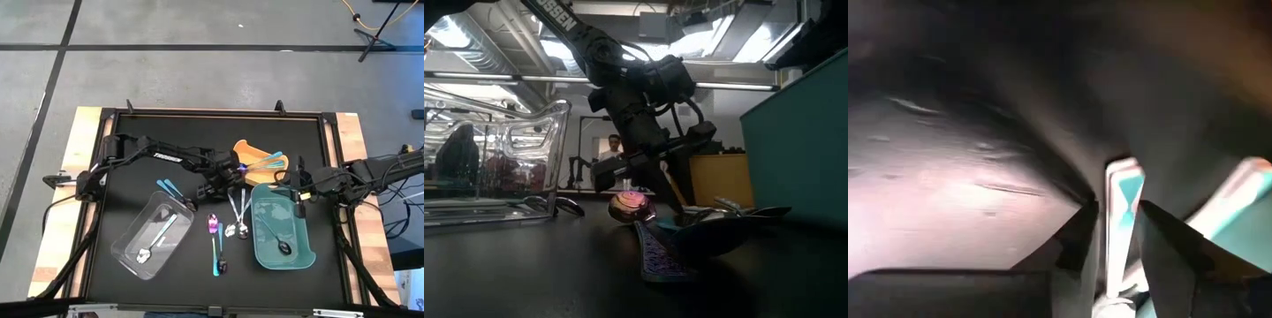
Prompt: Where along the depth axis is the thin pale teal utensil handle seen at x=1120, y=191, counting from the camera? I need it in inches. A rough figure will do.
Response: 4

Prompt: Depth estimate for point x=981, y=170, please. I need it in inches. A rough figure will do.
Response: 3

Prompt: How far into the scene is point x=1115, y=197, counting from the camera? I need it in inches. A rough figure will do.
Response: 4

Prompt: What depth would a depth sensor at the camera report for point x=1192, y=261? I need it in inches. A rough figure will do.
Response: 2

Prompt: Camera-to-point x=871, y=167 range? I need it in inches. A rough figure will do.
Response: 3

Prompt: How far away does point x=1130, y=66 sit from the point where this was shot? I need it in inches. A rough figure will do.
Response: 3

